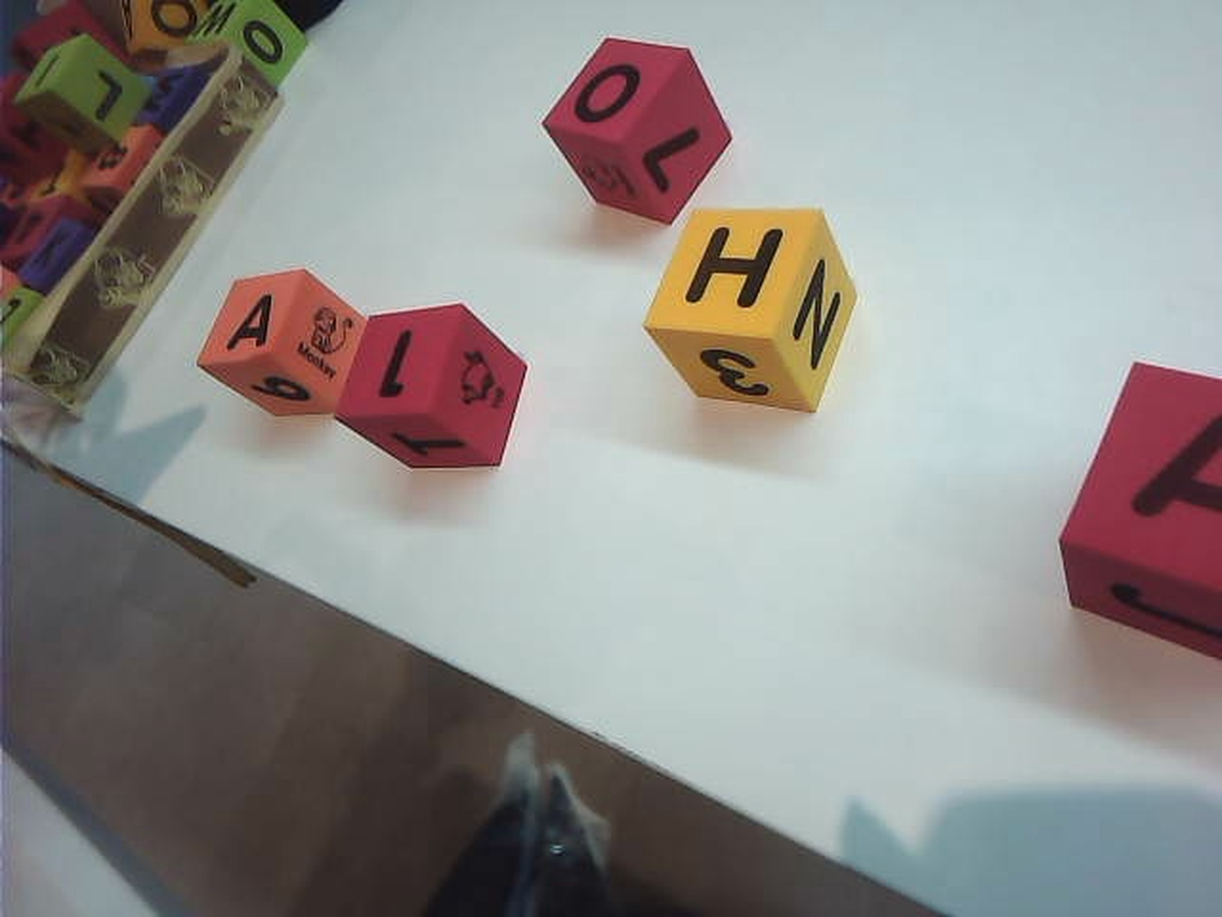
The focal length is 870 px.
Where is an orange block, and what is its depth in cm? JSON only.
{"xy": [281, 342], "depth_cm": 40.2}
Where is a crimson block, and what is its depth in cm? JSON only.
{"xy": [1142, 530], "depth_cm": 20.1}
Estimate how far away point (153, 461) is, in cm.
49.3
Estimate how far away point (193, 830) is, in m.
1.33
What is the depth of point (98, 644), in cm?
165.1
